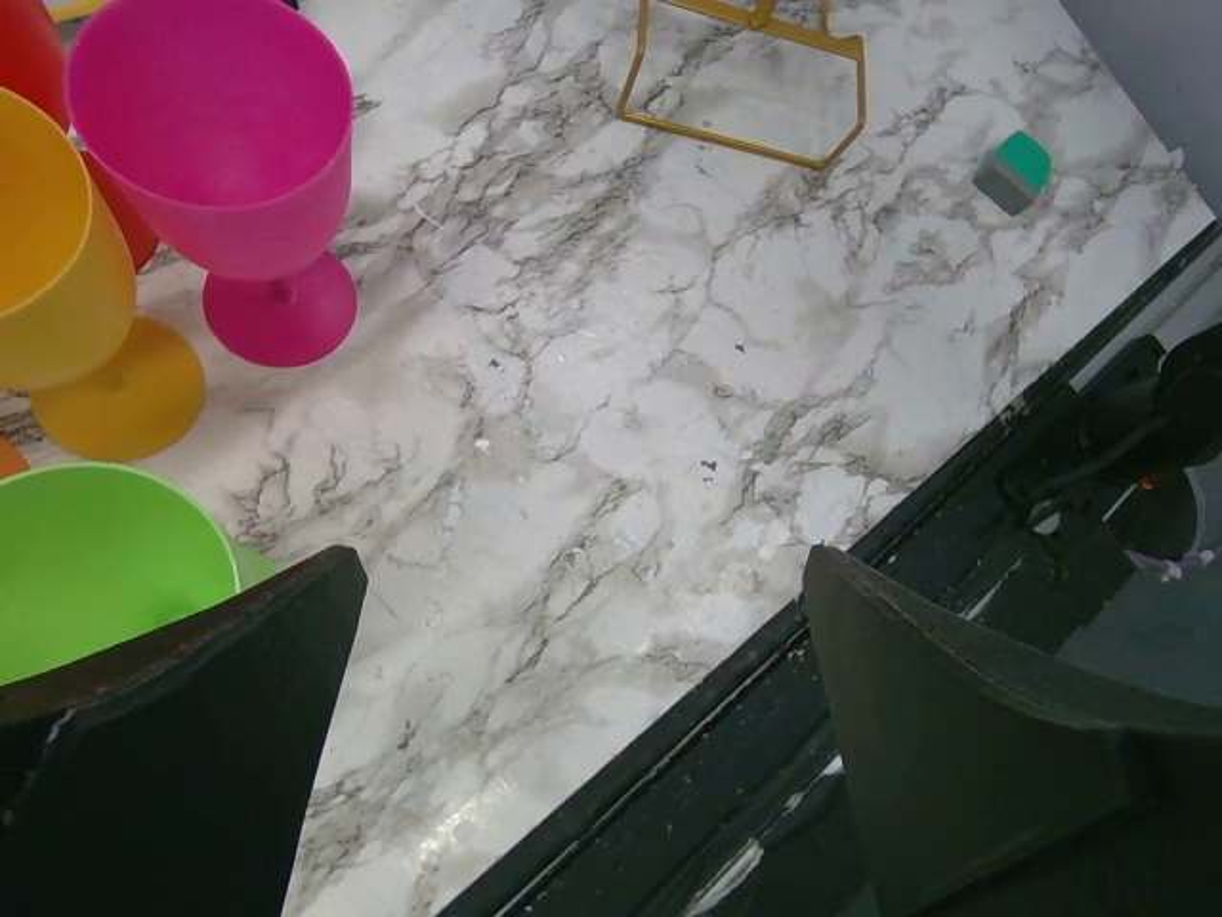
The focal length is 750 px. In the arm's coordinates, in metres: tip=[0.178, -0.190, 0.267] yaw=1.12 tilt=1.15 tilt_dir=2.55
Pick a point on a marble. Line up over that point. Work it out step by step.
Marble: pixel (652, 363)
Where the gripper would land: (462, 623)
Error right in the picture ≈ 0.104 m
Error up in the picture ≈ 0.153 m
Picture right, in the arm's axes = (cos(yaw), sin(yaw)) = (cos(1.12), sin(1.12)) = (0.436, 0.900)
Picture up, in the arm's axes = (-sin(yaw), cos(yaw)) = (-0.900, 0.436)
Move = error right × picture right + error up × picture up = 0.104 × (0.436, 0.900) + 0.153 × (-0.900, 0.436) = (-0.092, 0.160) m
Target = tip + move = (0.178, -0.190) + (-0.092, 0.160) = (0.086, -0.030) m
Length of the move = √((-0.092)² + 0.160²) = 0.185 m
Already lined up (within 0.02 m)? 0.185 ≥ 0.02, so no
